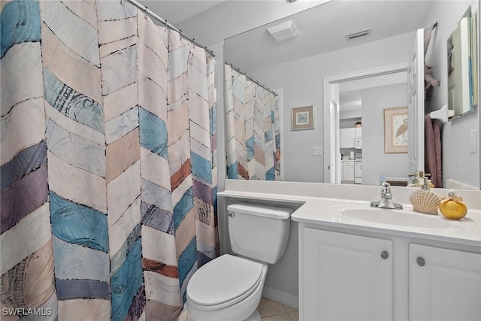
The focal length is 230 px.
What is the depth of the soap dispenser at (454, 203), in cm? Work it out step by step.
Edge pixels: (442, 198), (464, 217)
True size ≈ 12.7 cm
Size in pixels = √((464 − 442)² + (217 − 198)²) = 29 px
Distance from the camera = focal length × true size ÷ size in pixels = 230 × 12.7 ÷ 29 = 100.7 cm
